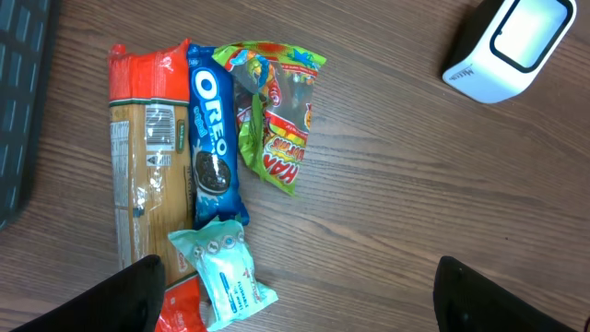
With the camera held level facing south, which way from centre lies the white barcode scanner, east or west?
West.

To keep a tool well away from the white barcode scanner, on which side of the blue Oreo pack at <212, 132> should it wait, right or left in the image?
Left.

Splitting the photo into two halves along a vertical line through the gripper, is the blue Oreo pack at <212, 132> missing from the right or left part?
Right.

